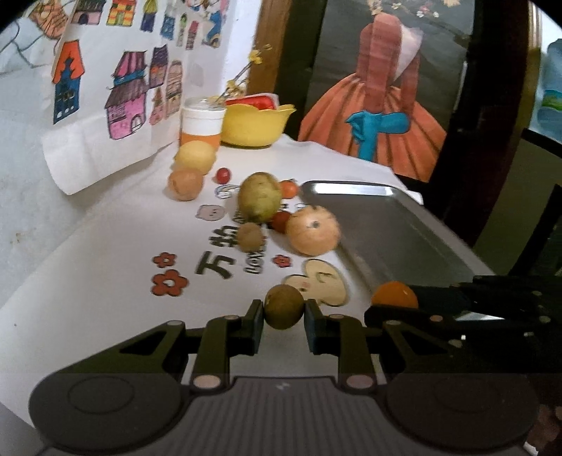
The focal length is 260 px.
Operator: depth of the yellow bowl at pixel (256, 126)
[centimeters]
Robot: ~50.4 centimeters
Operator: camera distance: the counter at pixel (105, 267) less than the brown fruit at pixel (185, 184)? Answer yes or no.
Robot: yes
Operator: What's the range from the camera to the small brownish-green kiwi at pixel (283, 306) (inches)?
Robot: ~5.9 inches
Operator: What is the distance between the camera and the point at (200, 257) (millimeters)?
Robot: ~229 millimeters
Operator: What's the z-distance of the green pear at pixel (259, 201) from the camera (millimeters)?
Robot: ~267 millimeters
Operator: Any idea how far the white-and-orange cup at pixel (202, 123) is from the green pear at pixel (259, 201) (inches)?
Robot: ~10.3 inches
